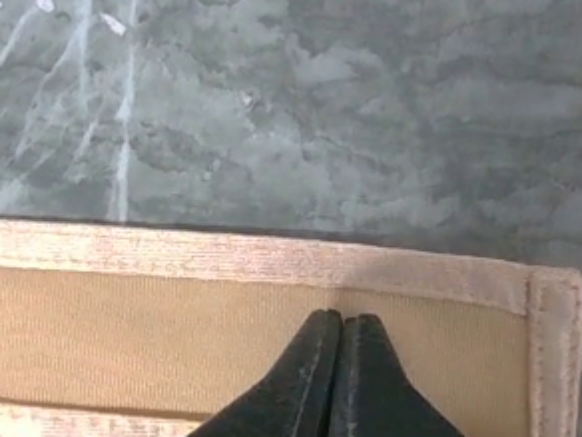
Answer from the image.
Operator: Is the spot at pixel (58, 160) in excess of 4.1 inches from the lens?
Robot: yes
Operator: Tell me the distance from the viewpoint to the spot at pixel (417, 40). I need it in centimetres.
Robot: About 15.2 centimetres from the camera.
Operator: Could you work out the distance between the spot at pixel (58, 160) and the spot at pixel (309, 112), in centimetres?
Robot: Just about 4.4 centimetres.
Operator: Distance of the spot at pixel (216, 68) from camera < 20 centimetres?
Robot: yes
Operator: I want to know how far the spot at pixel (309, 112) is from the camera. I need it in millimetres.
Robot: About 153 millimetres.
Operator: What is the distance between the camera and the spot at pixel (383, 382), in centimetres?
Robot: About 10.8 centimetres.
